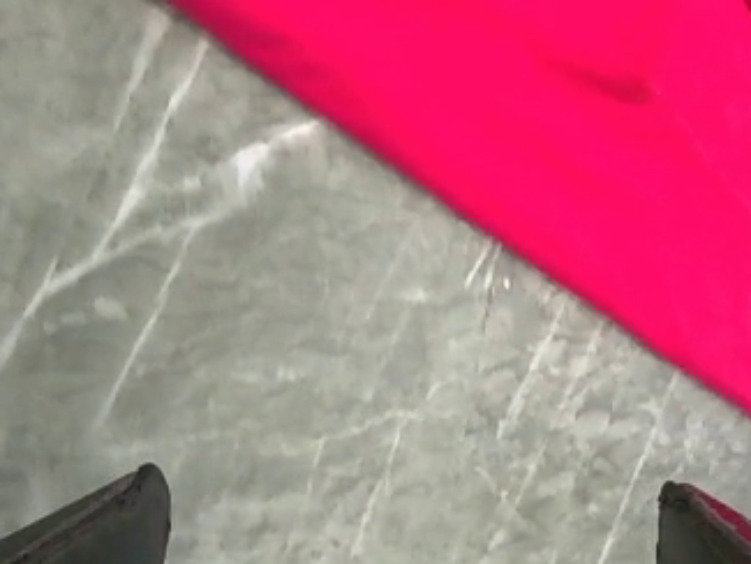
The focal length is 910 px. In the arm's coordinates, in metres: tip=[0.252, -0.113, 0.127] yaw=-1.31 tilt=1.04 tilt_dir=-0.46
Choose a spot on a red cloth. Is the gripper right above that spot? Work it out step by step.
Red cloth: at (620, 42)
Spot straight below the gripper: (76, 402)
Gap right in the image ≈ 0.223 m
Gap up in the image ≈ 0.118 m
Image right, in the arm's axes = (cos(yaw), sin(yaw)) = (cos(-1.31), sin(-1.31)) = (0.258, -0.966)
Image up, in the arm's axes = (-sin(yaw), cos(yaw)) = (0.966, 0.258)
Move = gap right × image right + gap up × image up = 0.223 × (0.258, -0.966) + 0.118 × (0.966, 0.258) = (0.172, -0.185) m
New position = tip + move = (0.252, -0.113) + (0.172, -0.185) = (0.424, -0.298) m
Distance to move = √(0.172² + (-0.185)²) = 0.253 m
Lined up (within 0.02 m)? 0.253 ≥ 0.02, so no
